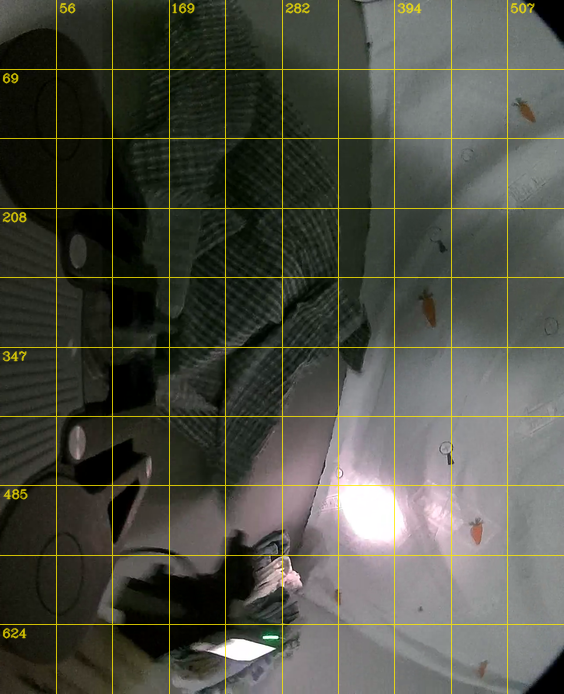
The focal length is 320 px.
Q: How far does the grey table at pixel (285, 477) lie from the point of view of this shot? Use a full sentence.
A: Measured from the camera, the grey table at pixel (285, 477) is 0.585 m away.
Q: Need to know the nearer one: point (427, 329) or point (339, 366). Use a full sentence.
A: Between point (427, 329) and point (339, 366), the lens is nearest to point (427, 329).
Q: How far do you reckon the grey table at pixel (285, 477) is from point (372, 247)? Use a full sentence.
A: distance from the grey table at pixel (285, 477) to point (372, 247) is roughly 0.455 m
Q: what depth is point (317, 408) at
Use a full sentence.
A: Point (317, 408) sits 0.569 m from the camera.
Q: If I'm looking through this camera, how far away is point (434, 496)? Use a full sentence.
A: The range from the camera to point (434, 496) is 0.467 m.
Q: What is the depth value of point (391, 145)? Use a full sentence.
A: From where the picture was taken, point (391, 145) is about 0.448 m away.
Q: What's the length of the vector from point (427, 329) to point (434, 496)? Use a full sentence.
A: The real-world distance between point (427, 329) and point (434, 496) is approximately 0.294 m.
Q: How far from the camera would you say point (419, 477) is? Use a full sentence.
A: Along the camera's viewing axis, point (419, 477) is 0.488 m out.
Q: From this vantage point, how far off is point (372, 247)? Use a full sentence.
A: Point (372, 247) appears at a camera distance of 0.524 m.
